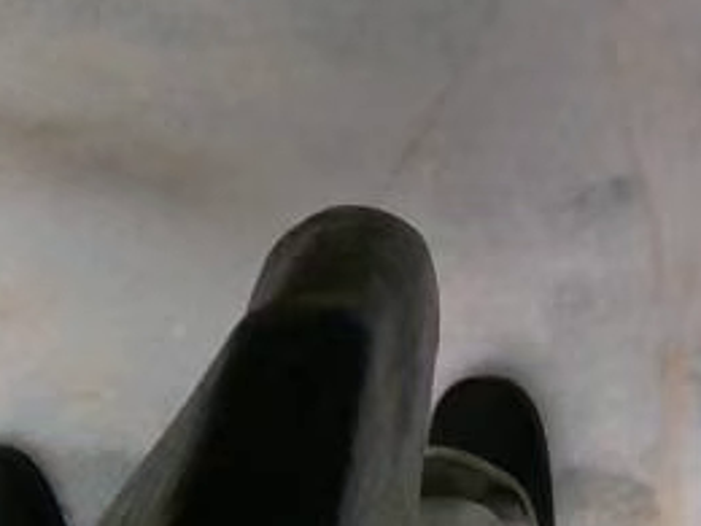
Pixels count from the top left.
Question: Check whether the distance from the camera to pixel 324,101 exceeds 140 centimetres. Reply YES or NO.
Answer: NO.

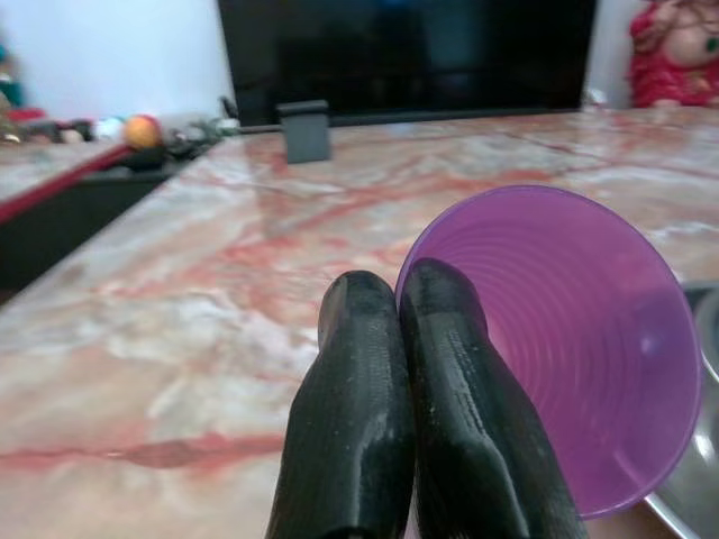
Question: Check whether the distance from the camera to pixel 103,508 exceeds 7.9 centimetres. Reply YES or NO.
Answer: YES.

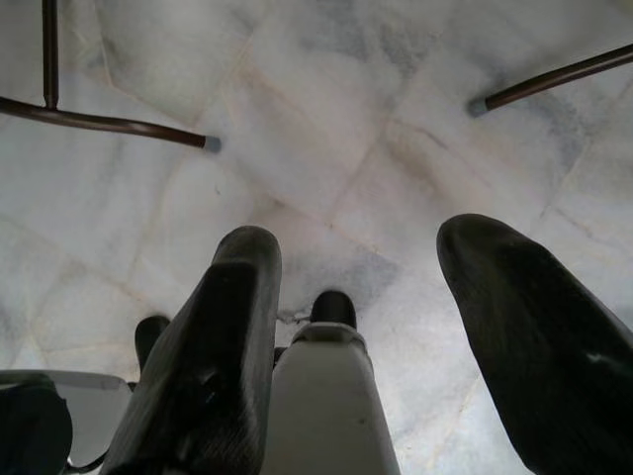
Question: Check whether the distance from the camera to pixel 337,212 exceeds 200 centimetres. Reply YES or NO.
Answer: NO.

